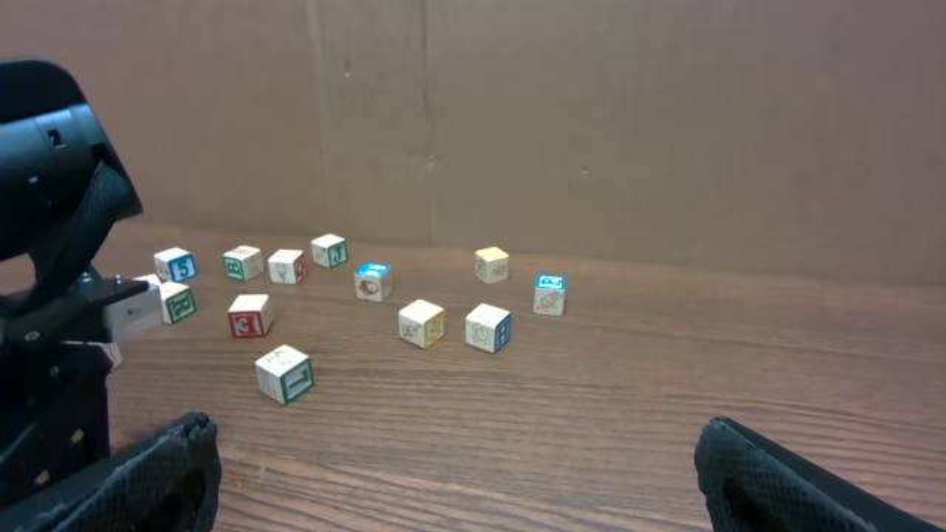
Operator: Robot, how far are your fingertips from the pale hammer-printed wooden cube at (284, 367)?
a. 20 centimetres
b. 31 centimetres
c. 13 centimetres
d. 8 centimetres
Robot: b
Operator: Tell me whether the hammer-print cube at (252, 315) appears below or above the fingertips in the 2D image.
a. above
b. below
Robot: a
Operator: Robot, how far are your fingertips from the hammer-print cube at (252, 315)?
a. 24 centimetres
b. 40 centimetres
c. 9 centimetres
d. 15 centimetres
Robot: b
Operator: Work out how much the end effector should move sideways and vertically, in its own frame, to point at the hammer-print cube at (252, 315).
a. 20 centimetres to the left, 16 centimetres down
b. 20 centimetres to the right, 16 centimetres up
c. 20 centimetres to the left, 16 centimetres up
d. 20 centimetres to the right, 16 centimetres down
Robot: a
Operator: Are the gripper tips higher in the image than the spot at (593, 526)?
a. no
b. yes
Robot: b
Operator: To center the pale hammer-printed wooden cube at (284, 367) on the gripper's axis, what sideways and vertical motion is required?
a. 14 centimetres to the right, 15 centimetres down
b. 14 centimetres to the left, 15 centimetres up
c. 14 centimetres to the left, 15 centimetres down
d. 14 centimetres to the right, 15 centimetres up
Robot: c
